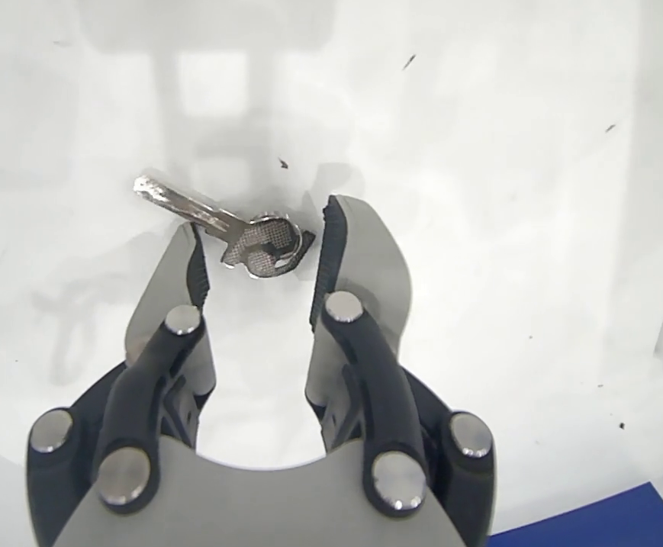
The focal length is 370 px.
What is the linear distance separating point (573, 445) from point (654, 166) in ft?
0.848

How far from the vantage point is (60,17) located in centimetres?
7.8

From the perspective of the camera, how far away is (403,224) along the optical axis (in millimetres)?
149

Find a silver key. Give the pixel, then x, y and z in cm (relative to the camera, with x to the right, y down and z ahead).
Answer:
(195, 210), at (-4.8, -2.2, 12.1)

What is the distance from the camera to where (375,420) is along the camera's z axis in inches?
2.79

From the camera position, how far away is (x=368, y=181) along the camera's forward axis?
13.2 cm

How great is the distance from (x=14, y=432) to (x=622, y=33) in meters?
0.338

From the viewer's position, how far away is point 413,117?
4.72 inches

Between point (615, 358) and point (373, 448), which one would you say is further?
point (615, 358)

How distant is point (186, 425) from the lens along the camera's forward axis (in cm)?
7.5

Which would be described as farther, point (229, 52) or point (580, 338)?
point (580, 338)

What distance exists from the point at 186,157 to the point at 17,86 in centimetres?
5.3

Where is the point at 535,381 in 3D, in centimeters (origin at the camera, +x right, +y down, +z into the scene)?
(12.5, 6.6, 24.9)

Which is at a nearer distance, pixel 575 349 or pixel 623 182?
pixel 623 182

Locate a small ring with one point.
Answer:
(276,239)

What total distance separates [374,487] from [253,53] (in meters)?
0.107

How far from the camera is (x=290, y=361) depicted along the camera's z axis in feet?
0.629

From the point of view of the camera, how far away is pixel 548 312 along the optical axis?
205mm

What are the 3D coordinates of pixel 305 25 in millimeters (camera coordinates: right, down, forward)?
(-7, -70, 94)
